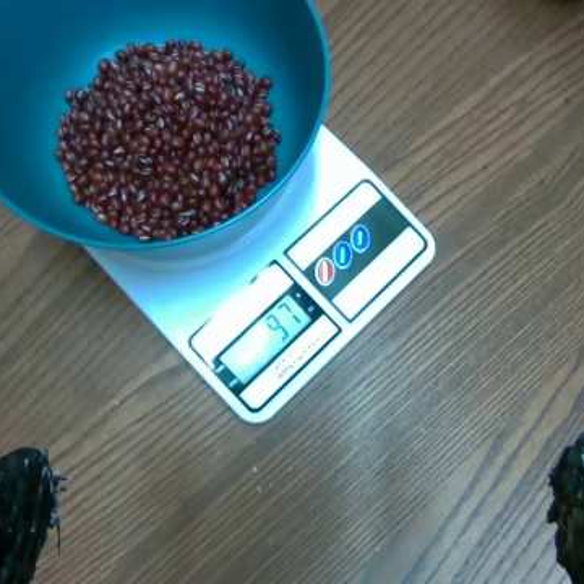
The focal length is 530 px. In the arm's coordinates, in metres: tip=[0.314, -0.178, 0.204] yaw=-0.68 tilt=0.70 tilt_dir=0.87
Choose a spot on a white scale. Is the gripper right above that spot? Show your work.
White scale: pixel (260, 305)
Going straight down, the gripper lands at: (299, 441)
Gap right in the image ≈ -0.023 m
Gap up in the image ≈ 0.074 m
Image right, in the arm's axes = (cos(yaw), sin(yaw)) = (cos(-0.68), sin(-0.68)) = (0.778, -0.629)
Image up, in the arm's axes = (-sin(yaw), cos(yaw)) = (0.629, 0.778)
Move = gap right × image right + gap up × image up = -0.023 × (0.778, -0.629) + 0.074 × (0.629, 0.778) = (0.029, 0.072) m
Target = tip + move = (0.314, -0.178) + (0.029, 0.072) = (0.343, -0.106) m
Distance to move = √(0.029² + 0.072²) = 0.078 m
Lined up (within 0.02 m)? 0.078 ≥ 0.02, so no
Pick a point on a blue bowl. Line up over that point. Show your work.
Blue bowl: pixel (33, 47)
Going straight down, the gripper lands at: (299, 441)
Gap right in the image ≈ -0.140 m
Gap up in the image ≈ 0.195 m
Image right, in the arm's axes = (cos(yaw), sin(yaw)) = (cos(-0.68), sin(-0.68)) = (0.778, -0.629)
Image up, in the arm's axes = (-sin(yaw), cos(yaw)) = (0.629, 0.778)
Move = gap right × image right + gap up × image up = -0.140 × (0.778, -0.629) + 0.195 × (0.629, 0.778) = (0.014, 0.240) m
Target = tip + move = (0.314, -0.178) + (0.014, 0.240) = (0.328, 0.062) m
Distance to move = √(0.014² + 0.240²) = 0.240 m
Lined up already (within 0.02 m)? 0.240 ≥ 0.02, so no
